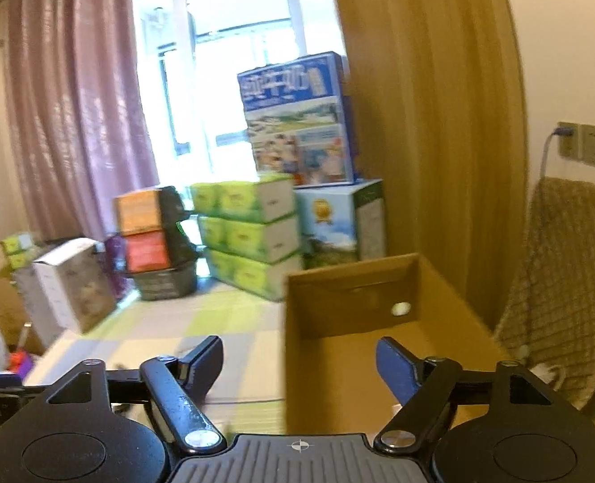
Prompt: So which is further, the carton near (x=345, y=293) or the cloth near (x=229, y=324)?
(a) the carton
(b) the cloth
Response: b

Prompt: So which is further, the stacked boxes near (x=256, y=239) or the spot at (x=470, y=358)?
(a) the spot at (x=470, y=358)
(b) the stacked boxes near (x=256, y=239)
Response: b

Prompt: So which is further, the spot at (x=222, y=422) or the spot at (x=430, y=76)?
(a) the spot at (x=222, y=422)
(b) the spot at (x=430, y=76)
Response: b

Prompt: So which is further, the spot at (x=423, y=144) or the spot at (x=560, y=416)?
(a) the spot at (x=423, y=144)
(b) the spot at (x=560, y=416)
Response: a

